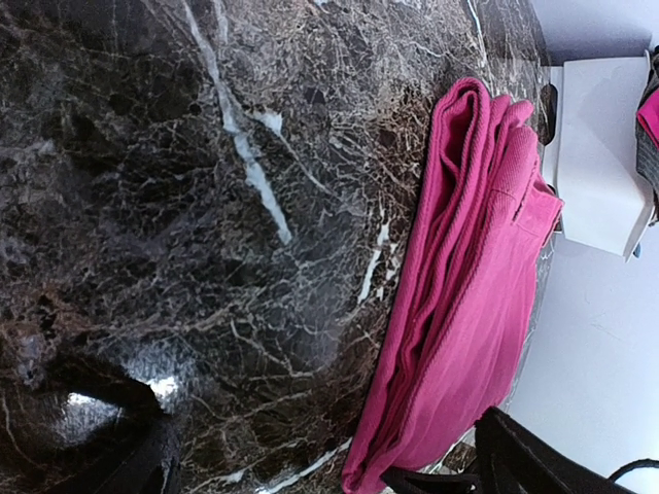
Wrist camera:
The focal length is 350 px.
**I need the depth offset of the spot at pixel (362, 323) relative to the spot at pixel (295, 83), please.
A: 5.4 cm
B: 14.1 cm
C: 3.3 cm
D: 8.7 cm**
A

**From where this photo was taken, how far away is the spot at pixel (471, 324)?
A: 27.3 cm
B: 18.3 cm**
B

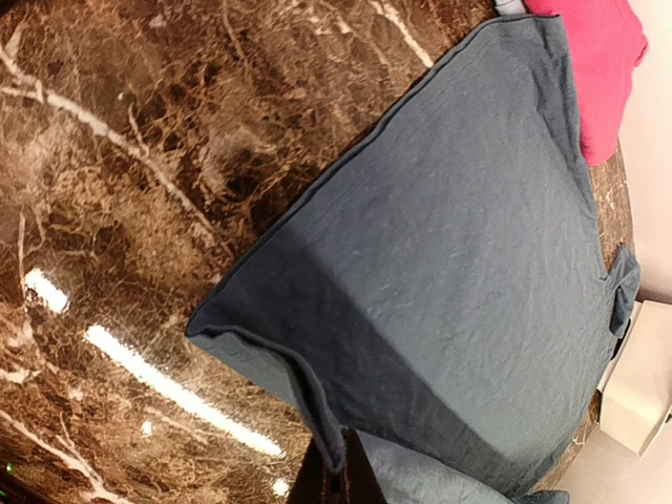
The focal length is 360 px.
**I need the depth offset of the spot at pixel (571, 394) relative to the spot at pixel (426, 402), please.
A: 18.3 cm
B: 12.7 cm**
A

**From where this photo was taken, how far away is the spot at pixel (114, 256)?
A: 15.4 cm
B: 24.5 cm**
A

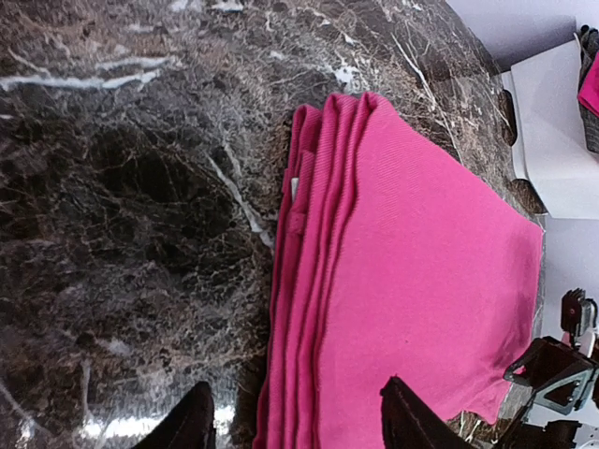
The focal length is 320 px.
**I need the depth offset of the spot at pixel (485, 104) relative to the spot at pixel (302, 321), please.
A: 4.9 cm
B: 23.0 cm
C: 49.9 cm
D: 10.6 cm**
B

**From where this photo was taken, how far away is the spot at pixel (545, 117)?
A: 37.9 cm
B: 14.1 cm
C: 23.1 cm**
A

